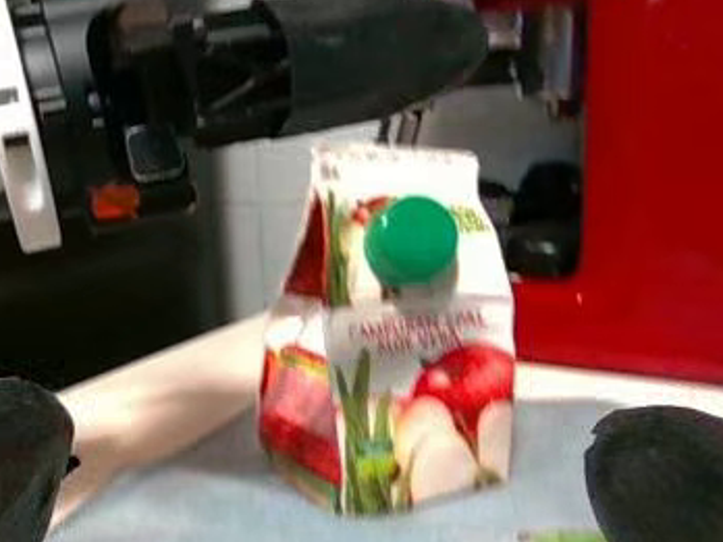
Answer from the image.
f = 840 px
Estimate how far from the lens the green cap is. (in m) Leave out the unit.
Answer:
0.270
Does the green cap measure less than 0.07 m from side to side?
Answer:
Yes.
